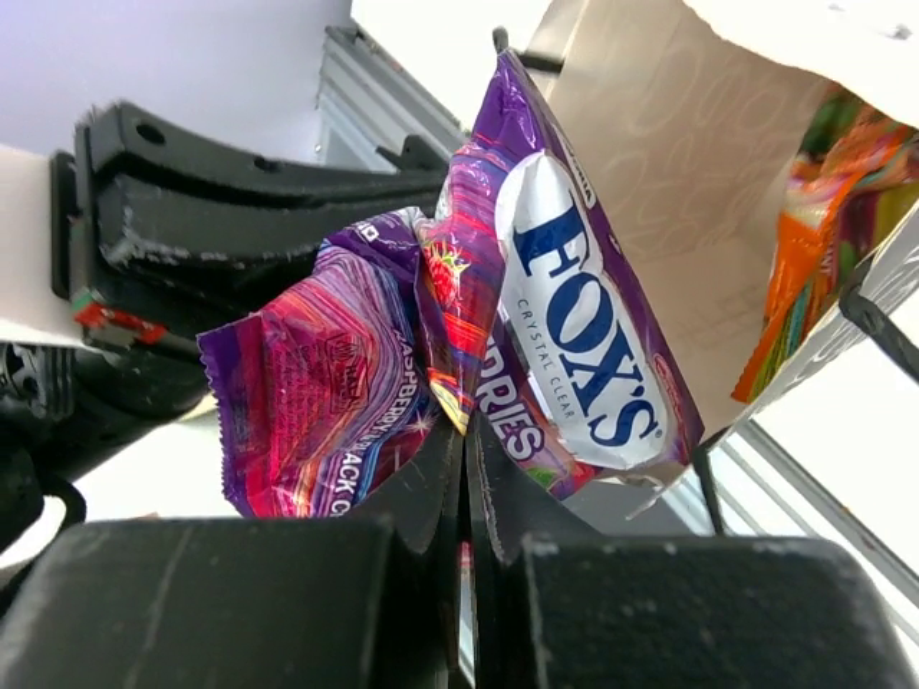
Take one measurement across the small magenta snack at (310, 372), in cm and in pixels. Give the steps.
Actual size ≈ 4.5 cm
Opposite edges: (212, 389), (413, 355)
Size in pixels = √((413 − 212)² + (389 − 355)²) = 204 px
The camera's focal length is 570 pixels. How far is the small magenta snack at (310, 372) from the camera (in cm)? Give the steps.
Depth = focal length × actual size ÷ size in pixels = 570 × 4.5 ÷ 204 = 12.6 cm
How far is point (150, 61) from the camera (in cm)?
55.4
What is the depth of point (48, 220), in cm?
14.1
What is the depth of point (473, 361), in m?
0.122
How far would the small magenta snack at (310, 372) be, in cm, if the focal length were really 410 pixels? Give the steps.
Depth = focal length × actual size ÷ size in pixels = 410 × 4.5 ÷ 204 = 9.0 cm
